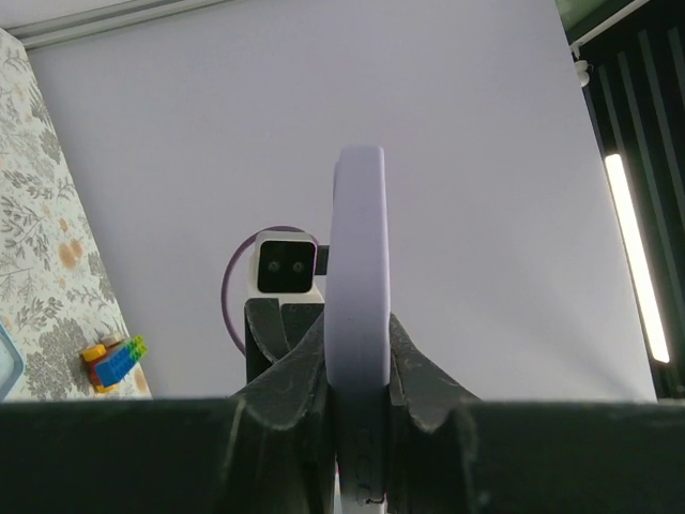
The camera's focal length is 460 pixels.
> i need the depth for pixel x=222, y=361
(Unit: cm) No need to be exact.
85 cm.
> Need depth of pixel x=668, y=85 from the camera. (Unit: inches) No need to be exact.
78 in.
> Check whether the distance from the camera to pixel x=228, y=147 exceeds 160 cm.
No.
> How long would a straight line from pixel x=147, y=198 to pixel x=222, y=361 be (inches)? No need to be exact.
The distance is about 13 in.
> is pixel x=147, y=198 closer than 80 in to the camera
Yes.
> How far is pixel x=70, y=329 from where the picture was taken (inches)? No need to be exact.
Roughly 25 in from the viewpoint.
